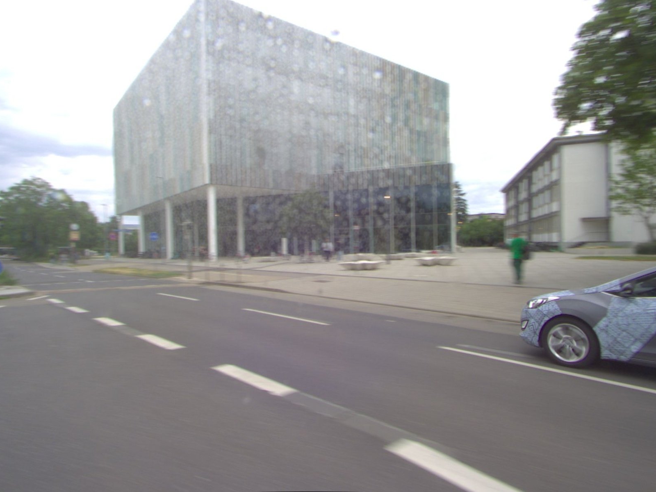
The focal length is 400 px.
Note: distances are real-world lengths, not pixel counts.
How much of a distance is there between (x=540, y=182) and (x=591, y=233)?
12.2 meters

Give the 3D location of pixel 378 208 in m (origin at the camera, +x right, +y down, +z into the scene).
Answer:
(6.08, -4.48, 49.86)

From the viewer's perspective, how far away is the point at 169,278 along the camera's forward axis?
23608mm

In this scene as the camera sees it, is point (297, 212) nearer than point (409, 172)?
Yes

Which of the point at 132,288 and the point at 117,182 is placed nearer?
the point at 132,288

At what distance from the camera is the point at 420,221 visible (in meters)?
48.5

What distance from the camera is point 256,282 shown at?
18.6 m

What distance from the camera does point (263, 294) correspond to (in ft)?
47.5

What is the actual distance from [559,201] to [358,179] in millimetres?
21830

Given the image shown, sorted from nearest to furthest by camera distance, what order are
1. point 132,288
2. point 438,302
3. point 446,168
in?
point 438,302 → point 132,288 → point 446,168

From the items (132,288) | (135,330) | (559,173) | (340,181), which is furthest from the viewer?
(340,181)

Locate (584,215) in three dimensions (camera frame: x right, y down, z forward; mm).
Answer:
(25925, -2899, 42335)

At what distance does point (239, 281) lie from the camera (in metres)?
18.8

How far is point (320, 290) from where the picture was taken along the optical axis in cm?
1524

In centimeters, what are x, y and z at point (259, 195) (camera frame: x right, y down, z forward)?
(-918, -644, 5338)

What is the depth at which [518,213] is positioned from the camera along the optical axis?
6999cm

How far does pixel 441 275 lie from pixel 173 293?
37.6 feet

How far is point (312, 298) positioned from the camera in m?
13.4

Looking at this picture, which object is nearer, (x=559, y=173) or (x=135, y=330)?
(x=135, y=330)

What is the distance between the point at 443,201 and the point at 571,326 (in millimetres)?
43782

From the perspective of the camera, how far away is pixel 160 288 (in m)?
17.5

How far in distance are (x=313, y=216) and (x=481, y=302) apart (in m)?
20.7

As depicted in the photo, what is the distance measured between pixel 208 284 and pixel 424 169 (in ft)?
115
